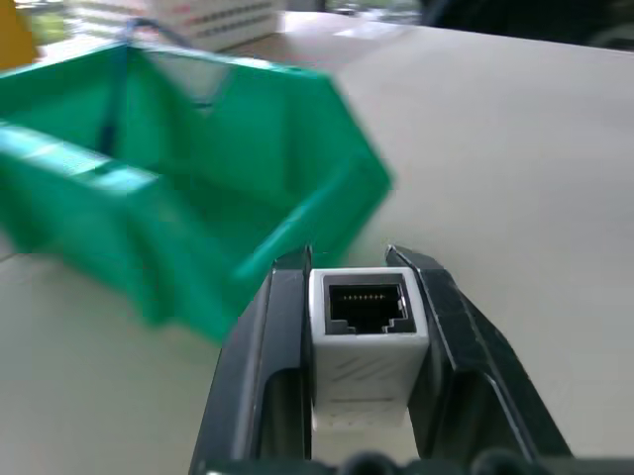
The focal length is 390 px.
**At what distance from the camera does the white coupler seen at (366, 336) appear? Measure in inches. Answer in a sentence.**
Its depth is about 2.5 inches.

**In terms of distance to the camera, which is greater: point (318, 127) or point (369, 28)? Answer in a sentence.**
Point (369, 28) is deeper.

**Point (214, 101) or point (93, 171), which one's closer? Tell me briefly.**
Point (93, 171), by the look of it.

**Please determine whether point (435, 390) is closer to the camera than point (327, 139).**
Yes.

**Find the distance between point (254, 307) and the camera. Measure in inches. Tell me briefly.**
About 2.7 inches from the camera.

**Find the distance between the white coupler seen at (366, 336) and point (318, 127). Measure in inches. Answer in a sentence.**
It comes to 5.5 inches.

